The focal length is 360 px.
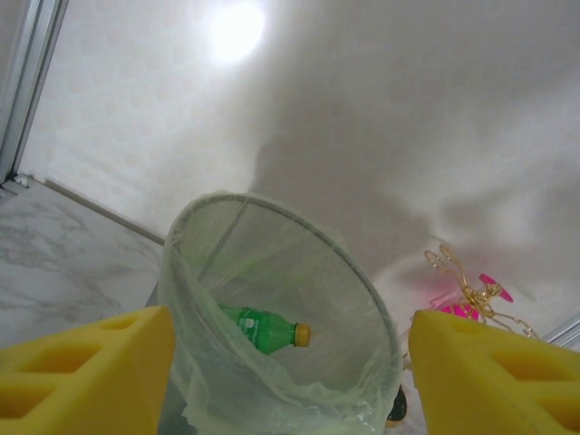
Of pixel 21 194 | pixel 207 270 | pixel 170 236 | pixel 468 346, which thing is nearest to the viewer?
pixel 468 346

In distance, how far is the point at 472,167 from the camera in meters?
0.63

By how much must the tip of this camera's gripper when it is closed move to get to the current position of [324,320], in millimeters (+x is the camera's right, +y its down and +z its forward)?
(47, 110, 380)

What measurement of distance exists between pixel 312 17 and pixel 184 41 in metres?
0.20

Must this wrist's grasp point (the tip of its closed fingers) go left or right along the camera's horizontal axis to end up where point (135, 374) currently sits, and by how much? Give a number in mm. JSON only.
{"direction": "left", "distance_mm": 33}

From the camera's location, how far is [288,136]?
608mm

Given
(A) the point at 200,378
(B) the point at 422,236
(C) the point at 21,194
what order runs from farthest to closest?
(B) the point at 422,236 → (C) the point at 21,194 → (A) the point at 200,378

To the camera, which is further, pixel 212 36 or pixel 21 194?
pixel 21 194

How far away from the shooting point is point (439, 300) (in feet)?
2.60

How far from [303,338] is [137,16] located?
52.4 cm

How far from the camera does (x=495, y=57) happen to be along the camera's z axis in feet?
1.76

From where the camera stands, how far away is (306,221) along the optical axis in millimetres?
478

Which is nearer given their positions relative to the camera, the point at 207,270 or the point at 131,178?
the point at 207,270

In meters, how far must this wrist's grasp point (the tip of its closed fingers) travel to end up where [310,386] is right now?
0.20

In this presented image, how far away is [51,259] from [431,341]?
1.997 ft

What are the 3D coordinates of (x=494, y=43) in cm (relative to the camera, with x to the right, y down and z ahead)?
(30.9, -26.0, 52.8)

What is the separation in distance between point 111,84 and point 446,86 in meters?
0.54

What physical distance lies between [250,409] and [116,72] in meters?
0.55

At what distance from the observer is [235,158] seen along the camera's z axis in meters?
0.63

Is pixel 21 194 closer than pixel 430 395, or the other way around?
pixel 430 395

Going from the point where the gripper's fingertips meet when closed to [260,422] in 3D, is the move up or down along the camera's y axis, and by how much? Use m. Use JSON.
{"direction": "down", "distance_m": 0.111}

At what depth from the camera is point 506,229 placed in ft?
2.29

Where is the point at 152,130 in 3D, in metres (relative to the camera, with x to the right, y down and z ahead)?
(-0.235, -0.148, 0.610)

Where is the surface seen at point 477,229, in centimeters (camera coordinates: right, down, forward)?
(37.3, 2.7, 69.7)

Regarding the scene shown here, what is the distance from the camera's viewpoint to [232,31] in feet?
1.74

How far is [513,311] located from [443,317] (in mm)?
892

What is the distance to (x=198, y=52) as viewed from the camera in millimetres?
546
